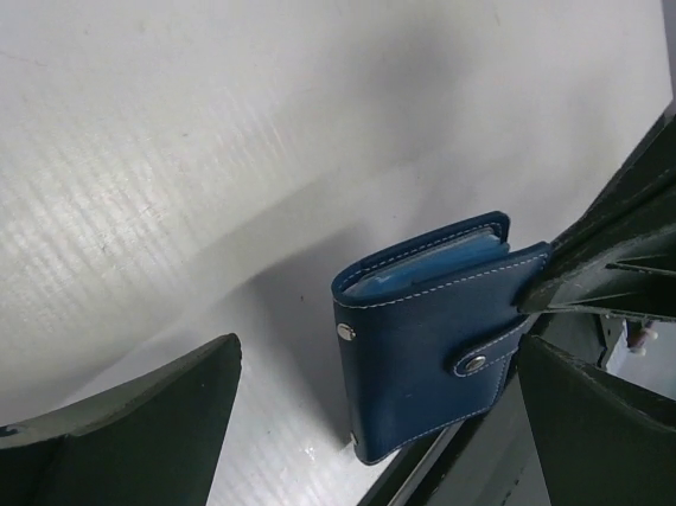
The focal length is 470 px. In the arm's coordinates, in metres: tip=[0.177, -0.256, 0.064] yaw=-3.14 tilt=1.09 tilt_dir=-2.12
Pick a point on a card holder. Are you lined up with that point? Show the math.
Card holder: at (421, 344)
Going straight down, the gripper lands at: (350, 343)
Offset right in the picture: about 0.027 m
Offset up in the picture: about -0.003 m
Picture right, in the arm's axes = (cos(yaw), sin(yaw)) = (cos(-3.14), sin(-3.14)) = (-1.000, -0.002)
Picture up, in the arm's axes = (-sin(yaw), cos(yaw)) = (0.002, -1.000)
Move = offset right * picture right + offset up * picture up = 0.027 * (-1.000, -0.002) + (-0.003) * (0.002, -1.000) = (-0.027, 0.003) m
Goal = tip + move = (0.177, -0.256) + (-0.027, 0.003) = (0.150, -0.253) m
Distance to move = sqrt((-0.027)^2 + 0.003^2) = 0.027 m
Lined up (within 0.02 m)? 0.027 >= 0.02, so no
